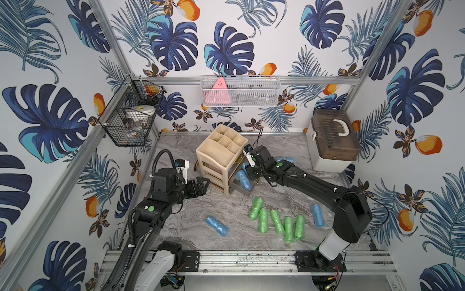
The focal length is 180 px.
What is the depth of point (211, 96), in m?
0.900
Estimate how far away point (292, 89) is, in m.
1.025
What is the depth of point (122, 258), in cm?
42.7
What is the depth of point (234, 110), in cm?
115.6
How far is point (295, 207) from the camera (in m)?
0.920
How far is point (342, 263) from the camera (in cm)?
75.1
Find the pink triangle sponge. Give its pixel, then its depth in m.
(218, 95), 0.900 m
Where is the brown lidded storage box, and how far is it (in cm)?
(333, 137), 100.6 cm
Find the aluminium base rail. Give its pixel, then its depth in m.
(273, 262), 0.771 m
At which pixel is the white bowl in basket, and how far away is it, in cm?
(141, 113), 80.9 cm
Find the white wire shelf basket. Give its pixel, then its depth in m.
(244, 91), 1.052 m
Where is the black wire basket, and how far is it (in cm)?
(127, 120), 95.8 cm
